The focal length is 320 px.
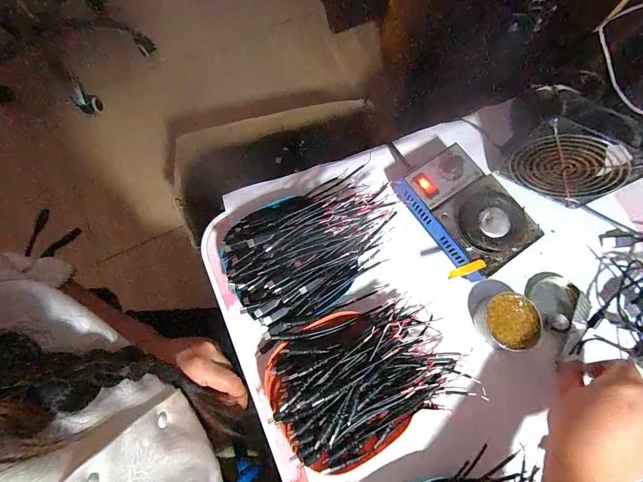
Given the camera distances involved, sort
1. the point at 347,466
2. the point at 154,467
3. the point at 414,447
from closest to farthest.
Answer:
1. the point at 154,467
2. the point at 347,466
3. the point at 414,447

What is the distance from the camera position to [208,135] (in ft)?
2.270

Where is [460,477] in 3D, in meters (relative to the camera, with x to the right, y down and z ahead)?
(0.133, 0.226, 0.307)

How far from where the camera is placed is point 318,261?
1.146 ft

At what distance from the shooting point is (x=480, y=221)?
0.355 m

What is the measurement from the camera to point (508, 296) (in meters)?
0.364

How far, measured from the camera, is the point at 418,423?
350 millimetres

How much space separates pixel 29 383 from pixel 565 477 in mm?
389

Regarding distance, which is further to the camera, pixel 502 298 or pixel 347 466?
pixel 502 298

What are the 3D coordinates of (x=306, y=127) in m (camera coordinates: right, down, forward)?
(-0.035, -0.267, 0.750)

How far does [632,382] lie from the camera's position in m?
0.272

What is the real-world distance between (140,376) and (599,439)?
383 mm

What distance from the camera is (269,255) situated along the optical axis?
341 mm

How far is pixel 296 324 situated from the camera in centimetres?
33.9

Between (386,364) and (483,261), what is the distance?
155 millimetres

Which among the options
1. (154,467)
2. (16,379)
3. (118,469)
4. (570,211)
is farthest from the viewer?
(570,211)

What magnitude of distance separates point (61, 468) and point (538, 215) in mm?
519

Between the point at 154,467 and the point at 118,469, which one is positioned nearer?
the point at 118,469

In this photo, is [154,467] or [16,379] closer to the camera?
[16,379]

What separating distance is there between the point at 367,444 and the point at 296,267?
190 millimetres

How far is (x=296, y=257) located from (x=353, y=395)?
0.486ft

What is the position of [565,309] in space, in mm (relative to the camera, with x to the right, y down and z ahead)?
(287, 81, 378)

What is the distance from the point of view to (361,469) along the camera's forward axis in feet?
1.094
